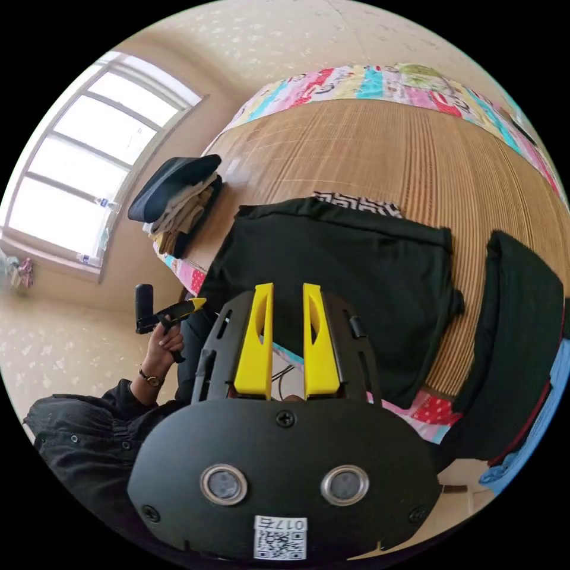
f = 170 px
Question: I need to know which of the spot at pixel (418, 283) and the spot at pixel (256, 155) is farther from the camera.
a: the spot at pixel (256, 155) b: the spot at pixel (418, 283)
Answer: a

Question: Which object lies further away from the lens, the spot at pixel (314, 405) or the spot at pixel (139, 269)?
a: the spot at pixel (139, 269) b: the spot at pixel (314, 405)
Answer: a

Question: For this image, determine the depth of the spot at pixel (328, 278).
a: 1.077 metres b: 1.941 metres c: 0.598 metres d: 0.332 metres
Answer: d

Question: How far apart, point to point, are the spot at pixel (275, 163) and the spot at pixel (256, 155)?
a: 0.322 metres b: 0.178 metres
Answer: b

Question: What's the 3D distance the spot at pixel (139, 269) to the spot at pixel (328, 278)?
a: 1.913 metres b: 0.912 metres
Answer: a

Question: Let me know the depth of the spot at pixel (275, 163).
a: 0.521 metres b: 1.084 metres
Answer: a

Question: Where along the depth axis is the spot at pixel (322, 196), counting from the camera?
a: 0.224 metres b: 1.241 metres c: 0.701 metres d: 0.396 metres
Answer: d

